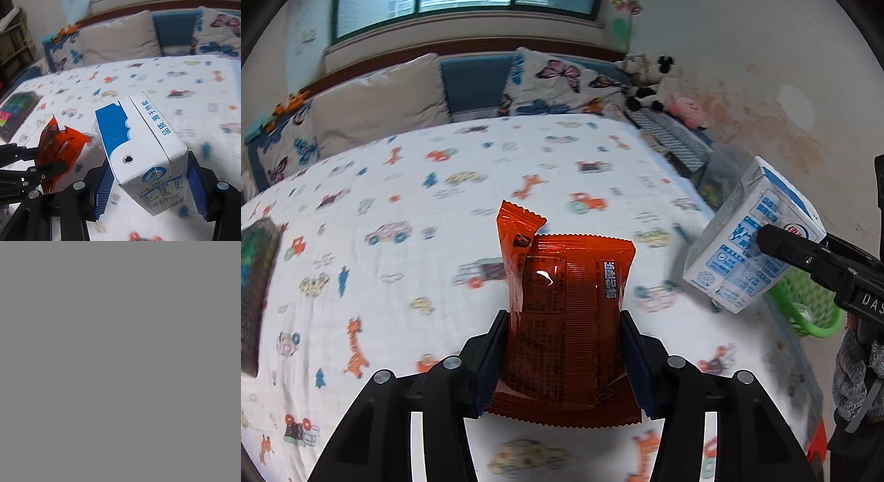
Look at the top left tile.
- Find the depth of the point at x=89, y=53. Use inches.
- I'd estimate 46.0 inches.
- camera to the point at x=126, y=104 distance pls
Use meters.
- It's 0.117 meters away.
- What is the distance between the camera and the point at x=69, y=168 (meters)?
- Estimated at 0.197 meters.
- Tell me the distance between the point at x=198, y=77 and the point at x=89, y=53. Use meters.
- It comes to 1.024 meters.
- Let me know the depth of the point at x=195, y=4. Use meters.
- Estimated at 0.973 meters.
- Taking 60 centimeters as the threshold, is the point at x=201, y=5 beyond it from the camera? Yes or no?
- Yes
